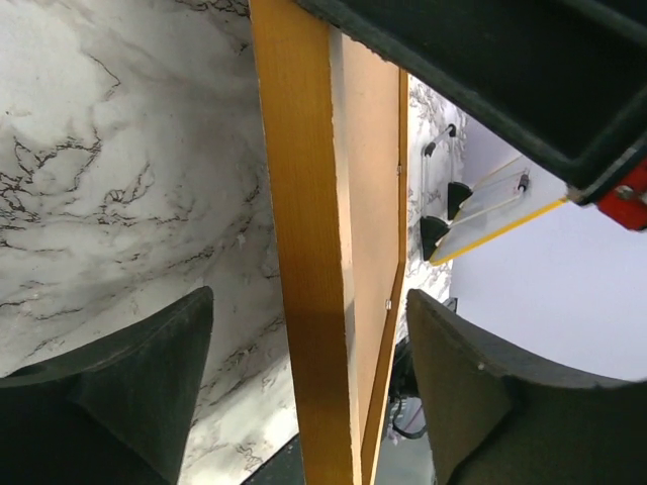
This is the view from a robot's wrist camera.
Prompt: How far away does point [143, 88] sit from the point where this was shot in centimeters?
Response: ~17.4 cm

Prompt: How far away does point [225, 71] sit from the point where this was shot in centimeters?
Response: ~21.3 cm

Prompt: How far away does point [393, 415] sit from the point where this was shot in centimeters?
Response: ~55.8 cm

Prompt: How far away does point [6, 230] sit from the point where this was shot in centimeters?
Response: ~13.7 cm

